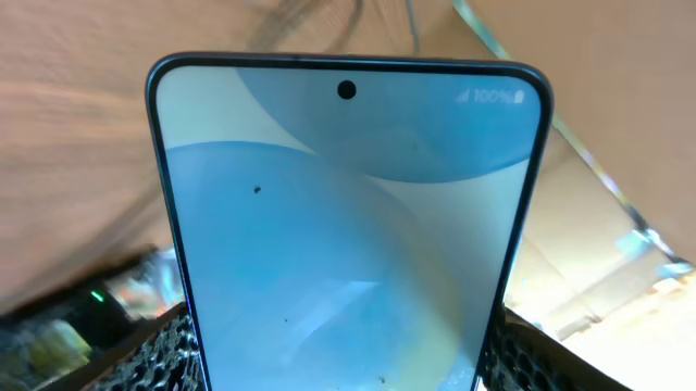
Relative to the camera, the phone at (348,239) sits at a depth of 3.0 in.
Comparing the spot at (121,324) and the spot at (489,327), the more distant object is the spot at (121,324).
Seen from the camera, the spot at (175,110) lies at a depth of 2.6 in.
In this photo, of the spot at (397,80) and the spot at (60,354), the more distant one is the spot at (60,354).
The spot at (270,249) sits 3.1 in from the camera.
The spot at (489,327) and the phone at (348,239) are 1.6 in apart.
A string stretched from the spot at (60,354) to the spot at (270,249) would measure 23.3 in.
